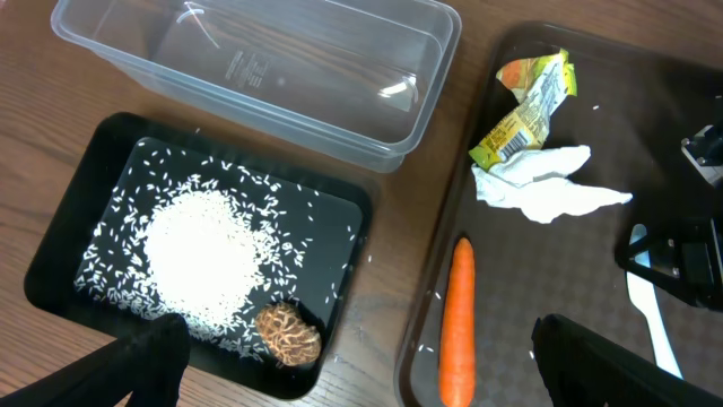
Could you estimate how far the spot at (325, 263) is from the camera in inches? 13.6
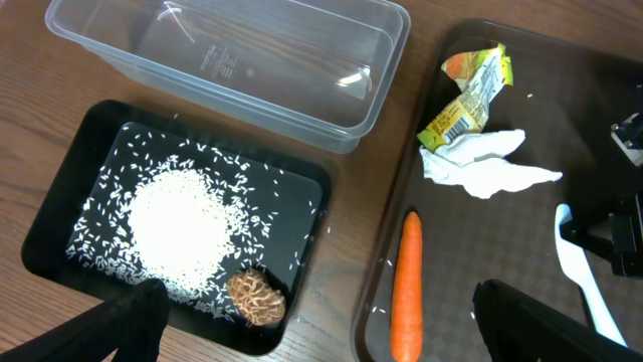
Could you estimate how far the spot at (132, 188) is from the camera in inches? 14.2
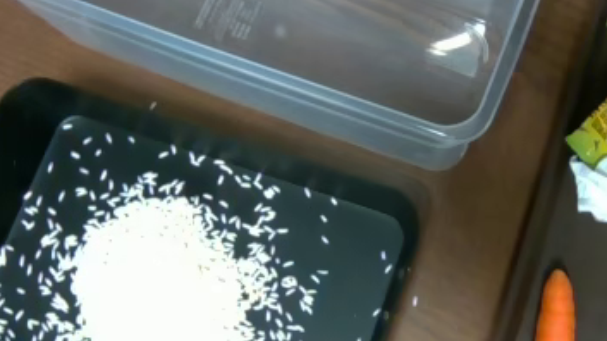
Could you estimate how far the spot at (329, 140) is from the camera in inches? 14.7
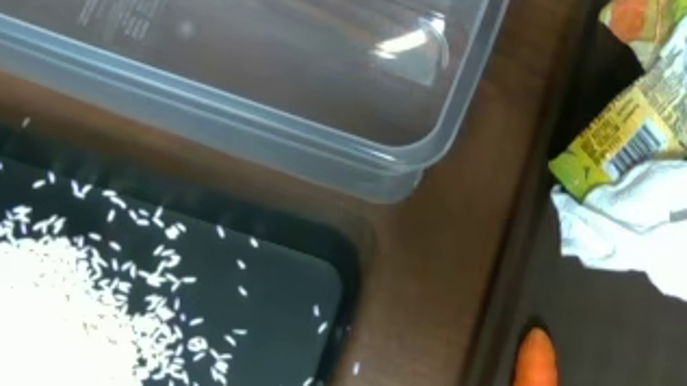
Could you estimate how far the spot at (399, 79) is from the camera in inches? 14.9
